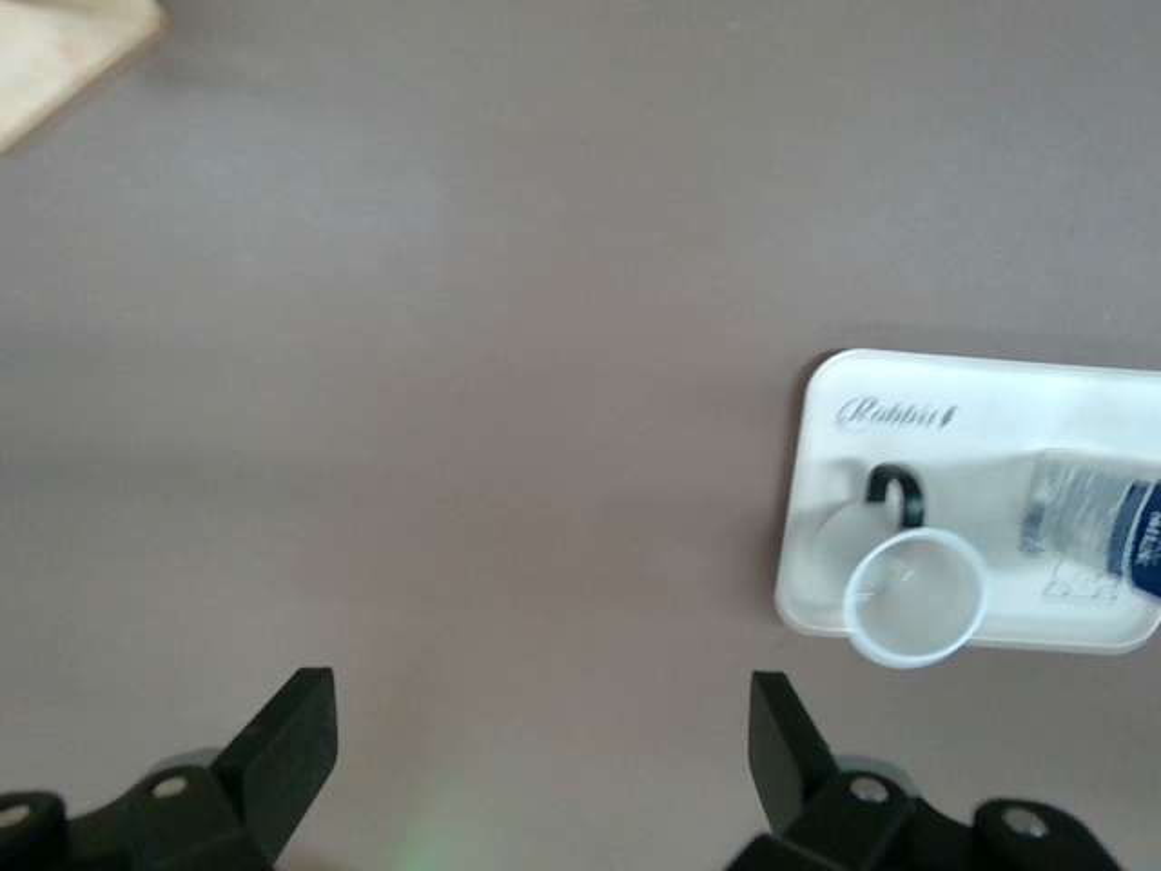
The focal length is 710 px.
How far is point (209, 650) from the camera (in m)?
0.558
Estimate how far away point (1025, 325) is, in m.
0.511
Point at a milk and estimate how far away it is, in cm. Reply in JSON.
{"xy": [1107, 527], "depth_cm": 45.2}
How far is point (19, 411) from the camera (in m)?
0.516
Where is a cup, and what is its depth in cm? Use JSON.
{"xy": [917, 596], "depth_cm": 52.9}
